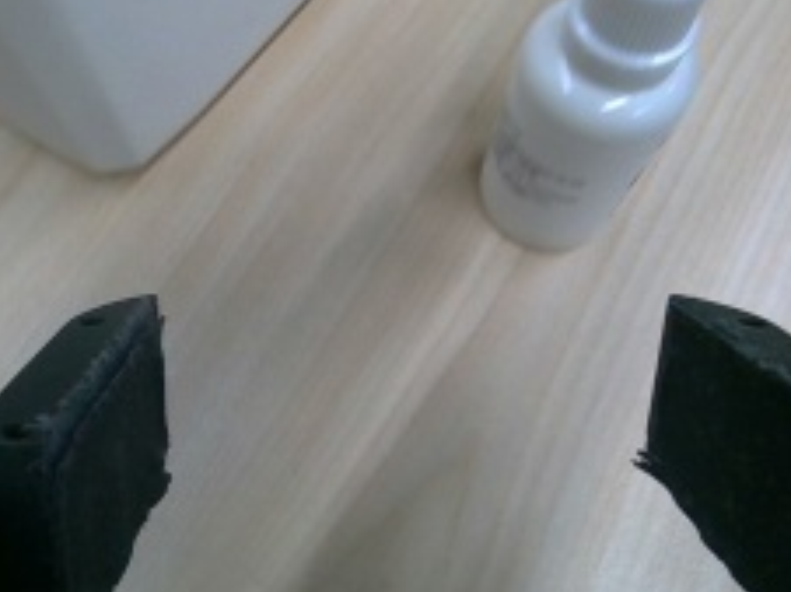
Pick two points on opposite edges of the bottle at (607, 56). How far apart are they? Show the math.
Actual size ≈ 3.0 cm
Opposite edges: (546, 11), (684, 113)
Size in the image = √((684 - 546)² + (113 - 11)²) = 172 px
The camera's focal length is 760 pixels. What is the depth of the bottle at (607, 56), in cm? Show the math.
Depth = focal length × actual size / size in the image = 760 × 3.0 / 172 = 13.3 cm
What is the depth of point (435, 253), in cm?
17.3
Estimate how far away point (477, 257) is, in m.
0.173
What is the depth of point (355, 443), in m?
0.159
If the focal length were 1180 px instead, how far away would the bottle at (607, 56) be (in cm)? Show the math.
Depth = focal length × actual size / size in the image = 1180 × 3.0 / 172 = 20.6 cm
